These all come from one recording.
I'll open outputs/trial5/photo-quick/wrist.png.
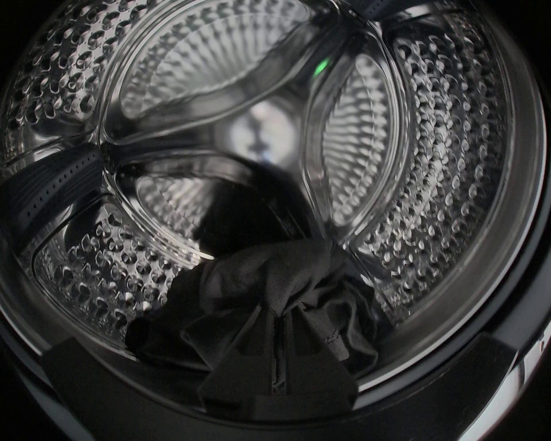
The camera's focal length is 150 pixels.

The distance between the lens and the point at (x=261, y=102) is 14 centimetres.
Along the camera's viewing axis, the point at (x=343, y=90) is 14 centimetres out.
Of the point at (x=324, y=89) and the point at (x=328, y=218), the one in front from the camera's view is the point at (x=324, y=89).
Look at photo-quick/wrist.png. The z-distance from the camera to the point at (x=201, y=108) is 13 centimetres.
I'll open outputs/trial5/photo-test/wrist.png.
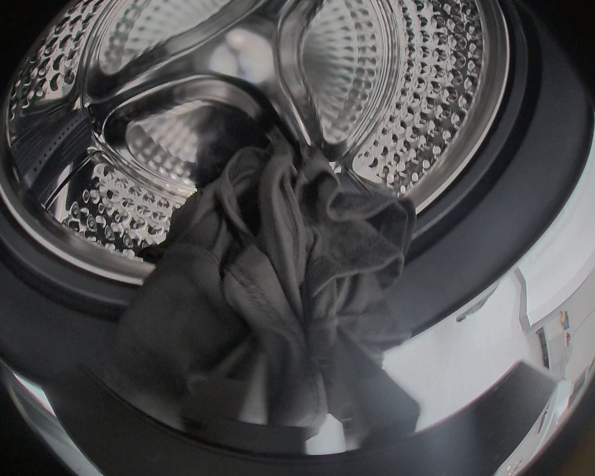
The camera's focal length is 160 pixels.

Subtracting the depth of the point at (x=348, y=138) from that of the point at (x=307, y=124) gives -4 centimetres.
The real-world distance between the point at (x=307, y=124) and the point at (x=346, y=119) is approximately 8 centimetres.
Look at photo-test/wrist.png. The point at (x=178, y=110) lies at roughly 16 centimetres from the camera.
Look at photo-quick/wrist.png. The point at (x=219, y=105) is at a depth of 13 centimetres.
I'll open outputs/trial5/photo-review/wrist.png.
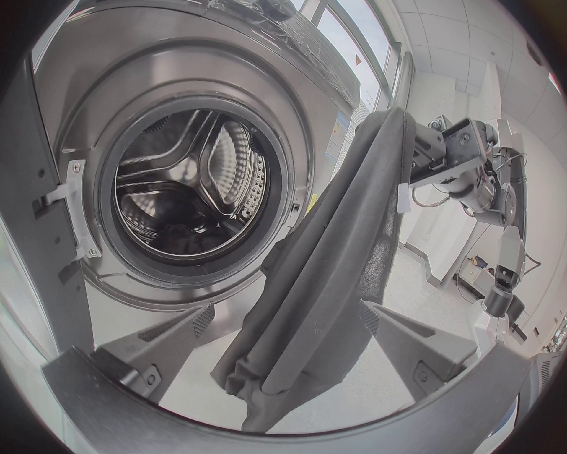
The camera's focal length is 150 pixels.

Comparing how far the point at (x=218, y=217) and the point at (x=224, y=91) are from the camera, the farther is the point at (x=218, y=217).
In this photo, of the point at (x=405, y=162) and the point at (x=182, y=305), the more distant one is the point at (x=182, y=305).
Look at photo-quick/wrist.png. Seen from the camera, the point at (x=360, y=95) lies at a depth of 15 centimetres.
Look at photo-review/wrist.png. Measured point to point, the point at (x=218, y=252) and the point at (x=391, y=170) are 35 centimetres apart.
